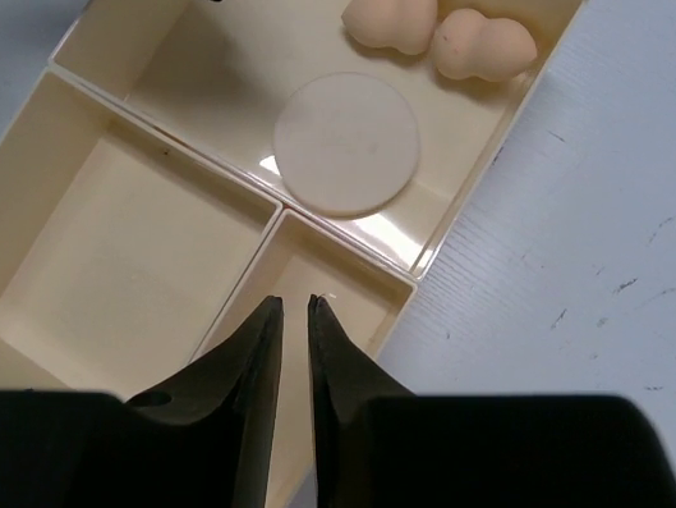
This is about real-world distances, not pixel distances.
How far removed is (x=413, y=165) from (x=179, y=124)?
15.2 centimetres

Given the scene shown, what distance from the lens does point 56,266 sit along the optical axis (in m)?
0.310

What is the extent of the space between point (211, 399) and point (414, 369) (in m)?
0.238

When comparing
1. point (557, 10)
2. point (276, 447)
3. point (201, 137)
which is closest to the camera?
point (557, 10)

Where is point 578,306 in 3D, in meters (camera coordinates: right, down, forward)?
(0.141, 0.031, 0.300)

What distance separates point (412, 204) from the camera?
1.005 feet

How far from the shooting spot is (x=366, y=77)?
1.003 ft

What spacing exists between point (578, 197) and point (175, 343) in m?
0.261

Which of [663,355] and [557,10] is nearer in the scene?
[557,10]

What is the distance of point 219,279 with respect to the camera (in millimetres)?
305

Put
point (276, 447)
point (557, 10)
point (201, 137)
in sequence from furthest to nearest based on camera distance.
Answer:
1. point (201, 137)
2. point (276, 447)
3. point (557, 10)

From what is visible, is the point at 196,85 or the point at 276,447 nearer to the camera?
the point at 276,447

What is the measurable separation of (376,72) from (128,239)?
0.189 metres

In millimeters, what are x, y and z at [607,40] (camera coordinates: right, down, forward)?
(169, -134, 319)

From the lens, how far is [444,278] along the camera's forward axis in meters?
0.305

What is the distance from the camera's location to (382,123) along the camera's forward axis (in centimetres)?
30.1

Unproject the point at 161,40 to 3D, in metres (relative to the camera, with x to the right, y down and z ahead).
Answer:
(-0.117, -0.141, 0.323)

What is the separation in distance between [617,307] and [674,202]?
72 millimetres

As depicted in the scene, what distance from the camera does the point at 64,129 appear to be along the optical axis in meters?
0.284

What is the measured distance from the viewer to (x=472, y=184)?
25.0cm

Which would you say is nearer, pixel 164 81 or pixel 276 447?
pixel 276 447

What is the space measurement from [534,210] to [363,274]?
0.112 m

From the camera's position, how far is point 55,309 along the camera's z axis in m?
0.307
